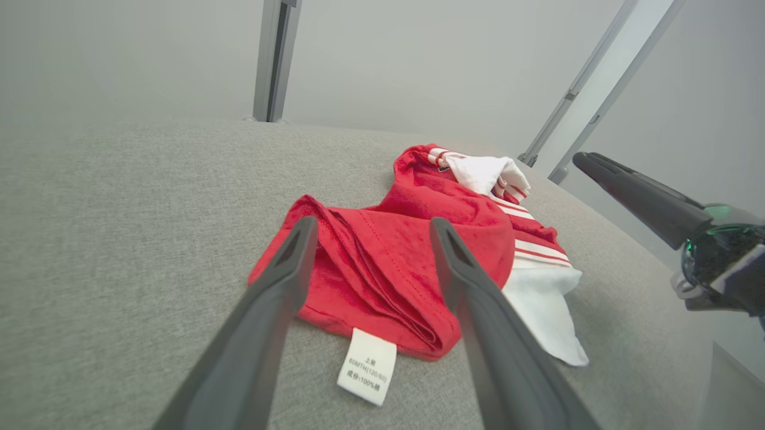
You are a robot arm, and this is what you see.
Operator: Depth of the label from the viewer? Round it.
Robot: 15 centimeters
